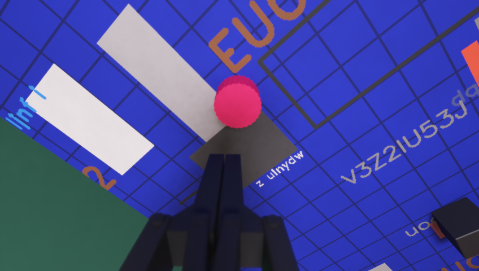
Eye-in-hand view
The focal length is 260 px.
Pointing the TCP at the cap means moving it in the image up.
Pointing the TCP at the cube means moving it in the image down.
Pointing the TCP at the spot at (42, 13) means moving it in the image up.
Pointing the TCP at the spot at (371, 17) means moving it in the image up.
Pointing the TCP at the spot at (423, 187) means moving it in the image down.
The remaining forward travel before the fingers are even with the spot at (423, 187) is 9.6 centimeters.
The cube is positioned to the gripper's right.
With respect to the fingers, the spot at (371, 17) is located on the right.
